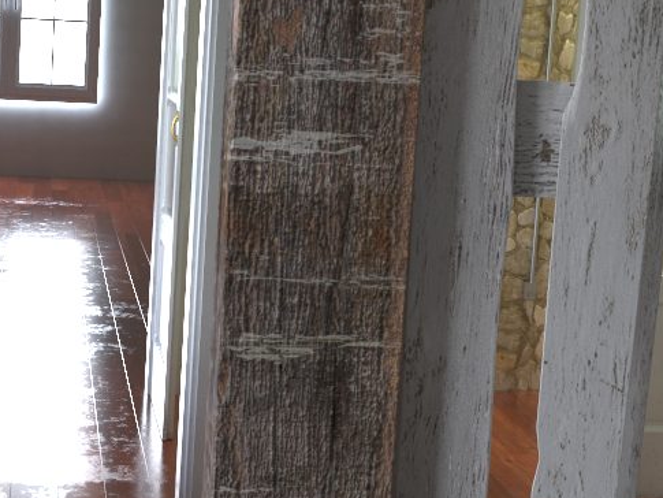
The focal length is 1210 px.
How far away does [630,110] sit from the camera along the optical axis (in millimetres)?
1256

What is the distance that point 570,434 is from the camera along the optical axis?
4.29 ft

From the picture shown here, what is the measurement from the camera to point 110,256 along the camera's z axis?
7.31 metres

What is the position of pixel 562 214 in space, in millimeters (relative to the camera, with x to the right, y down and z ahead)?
(233, -37, 1259)

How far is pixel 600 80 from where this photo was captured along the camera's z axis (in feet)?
4.07

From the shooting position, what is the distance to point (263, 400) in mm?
1177

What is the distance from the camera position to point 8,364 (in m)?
4.94

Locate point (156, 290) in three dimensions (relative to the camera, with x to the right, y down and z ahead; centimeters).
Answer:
(-66, 16, 457)

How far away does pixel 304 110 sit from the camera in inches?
44.7

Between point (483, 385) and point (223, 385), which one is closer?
point (223, 385)

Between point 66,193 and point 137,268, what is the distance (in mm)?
2966

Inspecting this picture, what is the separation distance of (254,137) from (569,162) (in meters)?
0.33

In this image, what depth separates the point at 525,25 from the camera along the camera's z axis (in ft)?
16.1

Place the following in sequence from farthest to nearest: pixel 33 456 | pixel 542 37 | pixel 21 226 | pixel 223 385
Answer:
pixel 21 226 → pixel 542 37 → pixel 33 456 → pixel 223 385

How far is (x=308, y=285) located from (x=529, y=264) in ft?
13.2

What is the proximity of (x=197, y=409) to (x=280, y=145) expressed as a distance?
8.19ft

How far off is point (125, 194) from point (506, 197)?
8.86m

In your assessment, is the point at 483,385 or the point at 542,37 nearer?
the point at 483,385

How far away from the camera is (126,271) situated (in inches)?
272

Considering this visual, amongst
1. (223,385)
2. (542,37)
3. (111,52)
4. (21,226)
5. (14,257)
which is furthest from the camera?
(111,52)

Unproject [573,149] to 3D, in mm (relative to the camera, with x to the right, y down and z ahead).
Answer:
(243, -101, 1250)

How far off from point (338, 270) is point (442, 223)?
0.13 metres

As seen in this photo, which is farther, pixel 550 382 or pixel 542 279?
pixel 542 279
